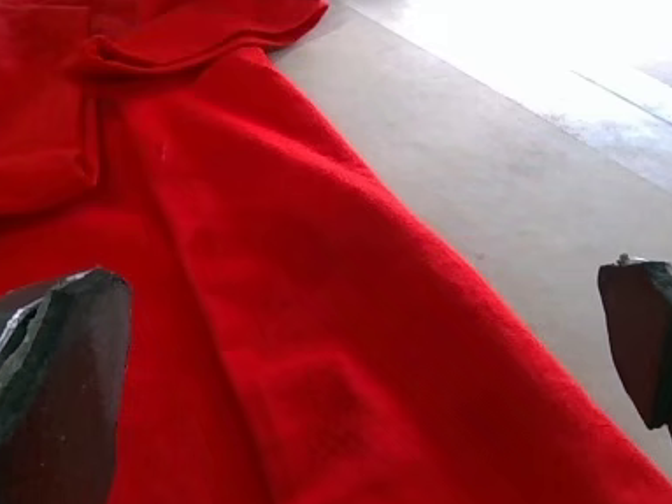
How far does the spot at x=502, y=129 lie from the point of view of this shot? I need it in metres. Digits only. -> 0.24
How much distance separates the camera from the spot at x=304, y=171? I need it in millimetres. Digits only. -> 217
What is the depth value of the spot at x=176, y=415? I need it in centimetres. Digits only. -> 17
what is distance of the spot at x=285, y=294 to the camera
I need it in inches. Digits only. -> 7
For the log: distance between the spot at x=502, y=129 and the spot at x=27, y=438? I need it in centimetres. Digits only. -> 21
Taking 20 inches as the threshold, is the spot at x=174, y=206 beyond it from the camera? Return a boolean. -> false
